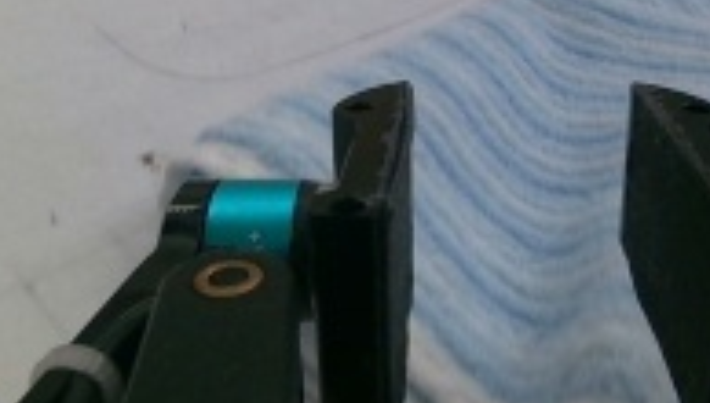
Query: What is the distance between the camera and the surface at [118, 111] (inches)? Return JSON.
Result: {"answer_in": 8.2}
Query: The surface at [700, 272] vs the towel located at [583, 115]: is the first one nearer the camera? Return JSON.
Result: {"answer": true}
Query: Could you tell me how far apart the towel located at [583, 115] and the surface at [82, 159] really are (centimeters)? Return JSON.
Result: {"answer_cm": 13.7}
